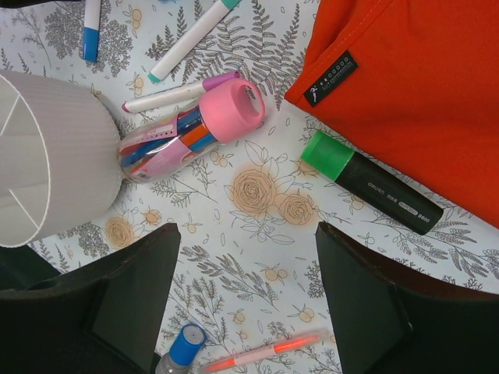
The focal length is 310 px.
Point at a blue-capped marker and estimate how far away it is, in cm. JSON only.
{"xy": [177, 361], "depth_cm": 30.6}
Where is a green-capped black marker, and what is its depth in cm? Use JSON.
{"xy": [359, 175], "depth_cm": 21.8}
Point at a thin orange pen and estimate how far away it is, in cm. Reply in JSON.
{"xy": [299, 342], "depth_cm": 27.4}
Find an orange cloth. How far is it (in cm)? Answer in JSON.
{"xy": [416, 105], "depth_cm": 18.2}
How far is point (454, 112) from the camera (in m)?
0.176
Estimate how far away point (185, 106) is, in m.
0.251
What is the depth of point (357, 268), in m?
0.094
